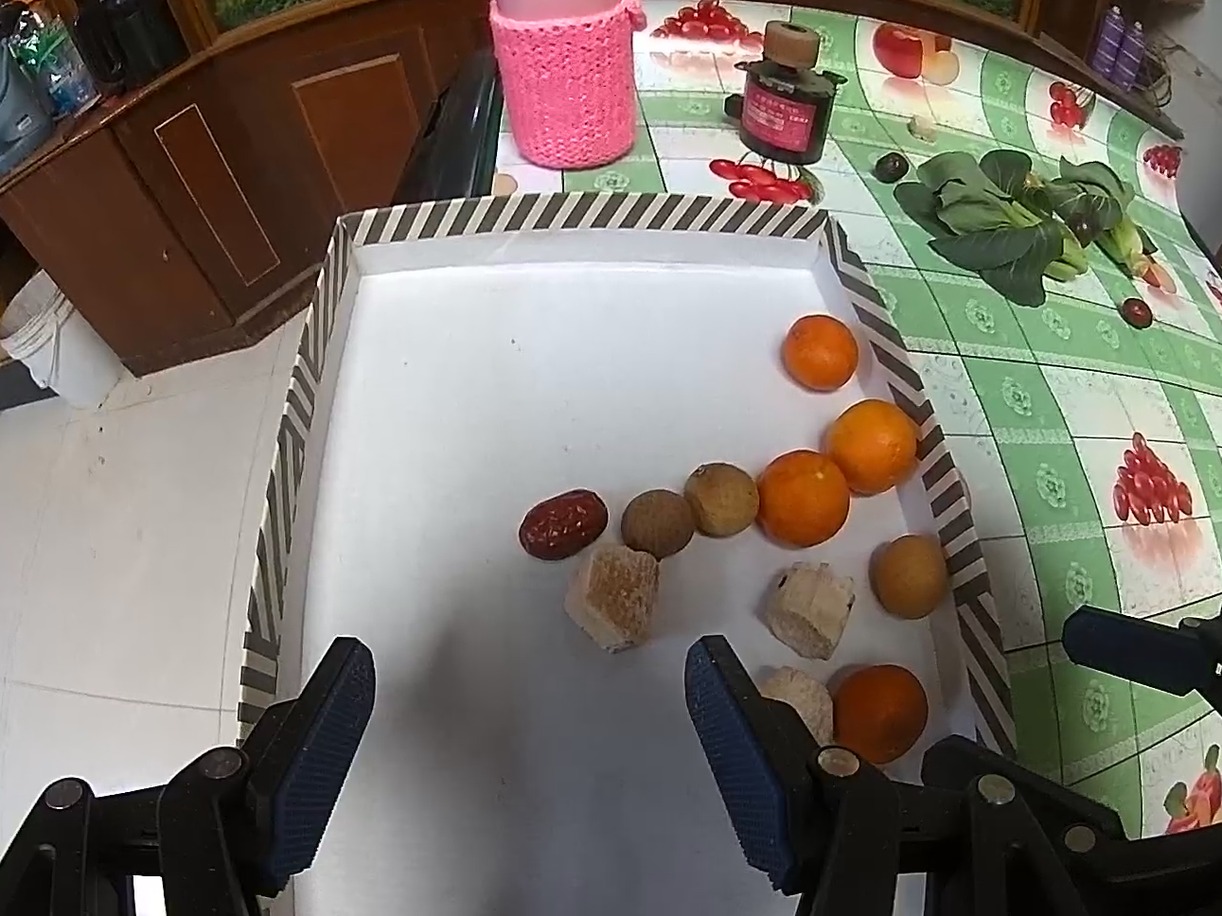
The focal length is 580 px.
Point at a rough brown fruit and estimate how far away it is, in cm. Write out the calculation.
Pixel: (659, 519)
Edge pixels: (625, 509), (692, 536)
Size in the image = √((692 − 625)² + (536 − 509)²) = 72 px
Real size ≈ 2.3 cm
Depth = focal length × real size ÷ size in the image = 580 × 2.3 ÷ 72 = 18.5 cm
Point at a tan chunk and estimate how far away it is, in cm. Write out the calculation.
Pixel: (611, 597)
Edge pixels: (597, 642), (628, 548)
Size in the image = √((628 − 597)² + (642 − 548)²) = 99 px
Real size ≈ 2.9 cm
Depth = focal length × real size ÷ size in the image = 580 × 2.9 ÷ 99 = 17.0 cm
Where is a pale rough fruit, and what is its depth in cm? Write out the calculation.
Pixel: (722, 494)
Edge pixels: (709, 463), (737, 532)
Size in the image = √((737 − 709)² + (532 − 463)²) = 74 px
Real size ≈ 2.4 cm
Depth = focal length × real size ÷ size in the image = 580 × 2.4 ÷ 74 = 18.8 cm
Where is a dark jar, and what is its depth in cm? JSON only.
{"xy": [790, 96], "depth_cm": 25.5}
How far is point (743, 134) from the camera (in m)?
0.306
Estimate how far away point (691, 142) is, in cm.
31.4
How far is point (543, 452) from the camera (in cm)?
20.7
